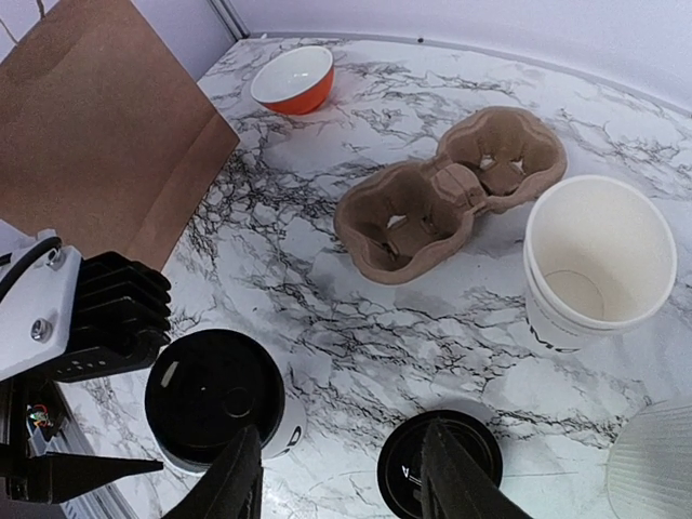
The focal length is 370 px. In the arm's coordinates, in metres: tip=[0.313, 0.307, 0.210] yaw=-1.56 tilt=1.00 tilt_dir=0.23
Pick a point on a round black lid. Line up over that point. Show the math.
Round black lid: at (214, 384)
Where the gripper would land: (424, 443)
Offset right in the picture: about -0.108 m
Offset up in the picture: about 0.035 m
Picture right, in the arm's axes = (cos(yaw), sin(yaw)) = (cos(-1.56), sin(-1.56)) = (0.011, -1.000)
Picture up, in the arm's axes = (-sin(yaw), cos(yaw)) = (1.000, 0.011)
Move = offset right * picture right + offset up * picture up = -0.108 * (0.011, -1.000) + 0.035 * (1.000, 0.011) = (0.034, 0.108) m
Goal = tip + move = (0.313, 0.307) + (0.034, 0.108) = (0.347, 0.415) m
Length of the move = sqrt(0.034^2 + 0.108^2) = 0.113 m
Lined up before moving (within 0.02 m)? 0.113 >= 0.02, so no
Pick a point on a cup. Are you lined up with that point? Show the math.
Cup: at (599, 245)
Where the gripper would land: (424, 443)
Offset right in the picture: about 0.142 m
Offset up in the picture: about 0.104 m
Picture right, in the arm's axes = (cos(yaw), sin(yaw)) = (cos(-1.56), sin(-1.56)) = (0.011, -1.000)
Picture up, in the arm's axes = (-sin(yaw), cos(yaw)) = (1.000, 0.011)
Move = offset right * picture right + offset up * picture up = 0.142 * (0.011, -1.000) + 0.104 * (1.000, 0.011) = (0.106, -0.141) m
Goal = tip + move = (0.313, 0.307) + (0.106, -0.141) = (0.419, 0.166) m
Length of the move = sqrt(0.106^2 + (-0.141)^2) = 0.176 m
Lined up (within 0.02 m)? 0.176 >= 0.02, so no
